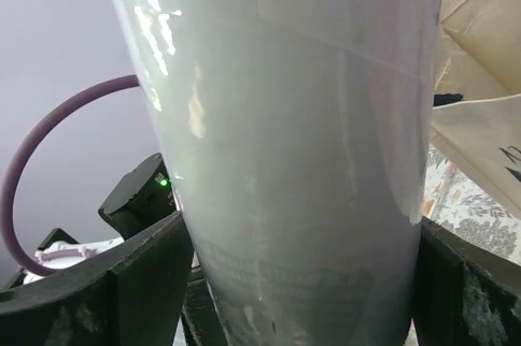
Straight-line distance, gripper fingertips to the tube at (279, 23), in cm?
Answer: 8.9
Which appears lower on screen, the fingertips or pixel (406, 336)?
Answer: pixel (406, 336)
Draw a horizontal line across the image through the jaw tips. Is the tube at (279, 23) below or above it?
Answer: above
